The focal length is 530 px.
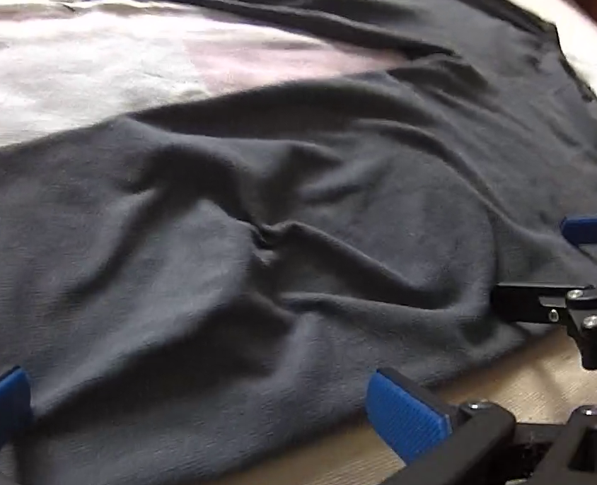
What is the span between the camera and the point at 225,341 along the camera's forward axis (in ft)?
0.56

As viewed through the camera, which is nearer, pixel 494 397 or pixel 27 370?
pixel 27 370

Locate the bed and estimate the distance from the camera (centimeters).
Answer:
[35,53], 23.6 centimeters

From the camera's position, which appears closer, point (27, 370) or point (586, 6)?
point (27, 370)

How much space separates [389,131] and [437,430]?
207mm

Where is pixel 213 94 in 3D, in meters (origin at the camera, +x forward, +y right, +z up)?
(0.262, -0.042, 0.076)

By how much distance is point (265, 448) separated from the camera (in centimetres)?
15.5

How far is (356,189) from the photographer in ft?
0.82

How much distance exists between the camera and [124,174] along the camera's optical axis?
0.20 m

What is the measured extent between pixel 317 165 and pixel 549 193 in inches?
6.99

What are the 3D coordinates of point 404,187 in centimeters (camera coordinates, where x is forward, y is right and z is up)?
(26.0, 5.4, 2.7)

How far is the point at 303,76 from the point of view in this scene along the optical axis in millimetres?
303

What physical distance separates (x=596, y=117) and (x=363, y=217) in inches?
13.53

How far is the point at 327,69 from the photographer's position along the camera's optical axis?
318 millimetres

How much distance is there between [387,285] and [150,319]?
98mm

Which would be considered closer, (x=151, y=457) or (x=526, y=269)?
(x=151, y=457)

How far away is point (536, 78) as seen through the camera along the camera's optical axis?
1.479 feet

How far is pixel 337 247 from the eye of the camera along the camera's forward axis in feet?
0.70
